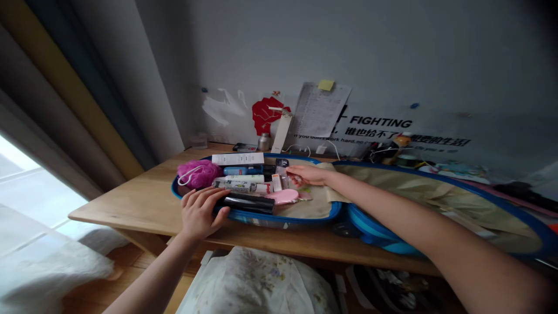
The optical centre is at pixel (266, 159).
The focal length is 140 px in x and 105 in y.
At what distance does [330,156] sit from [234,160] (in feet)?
2.108

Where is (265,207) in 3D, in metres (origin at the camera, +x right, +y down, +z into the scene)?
(-0.002, 0.123, 0.266)

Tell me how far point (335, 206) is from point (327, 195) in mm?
35

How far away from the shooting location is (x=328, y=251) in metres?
0.292

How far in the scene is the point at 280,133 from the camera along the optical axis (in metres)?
0.712

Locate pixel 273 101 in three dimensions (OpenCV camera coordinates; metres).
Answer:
(0.035, -0.363, 0.650)

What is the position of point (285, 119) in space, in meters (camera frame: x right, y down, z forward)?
(0.091, -0.259, 0.674)

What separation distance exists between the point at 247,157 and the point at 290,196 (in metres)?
0.207

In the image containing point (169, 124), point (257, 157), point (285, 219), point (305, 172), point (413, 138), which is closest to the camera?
point (285, 219)

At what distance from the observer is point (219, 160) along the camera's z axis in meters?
0.443

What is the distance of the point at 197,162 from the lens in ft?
1.313

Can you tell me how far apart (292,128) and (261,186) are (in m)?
0.495

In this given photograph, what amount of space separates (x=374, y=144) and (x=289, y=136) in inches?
16.84

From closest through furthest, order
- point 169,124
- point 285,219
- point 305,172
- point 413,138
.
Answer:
1. point 285,219
2. point 305,172
3. point 169,124
4. point 413,138

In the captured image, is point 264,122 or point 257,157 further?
point 264,122

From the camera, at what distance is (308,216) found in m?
0.277

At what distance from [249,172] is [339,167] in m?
0.317

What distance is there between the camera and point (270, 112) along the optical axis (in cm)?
68.8

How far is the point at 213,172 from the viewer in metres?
0.384

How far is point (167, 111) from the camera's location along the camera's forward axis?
56.7 centimetres

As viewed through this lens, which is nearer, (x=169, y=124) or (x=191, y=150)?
(x=169, y=124)

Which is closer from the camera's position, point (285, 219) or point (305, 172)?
point (285, 219)

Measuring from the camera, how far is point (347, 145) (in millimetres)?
771
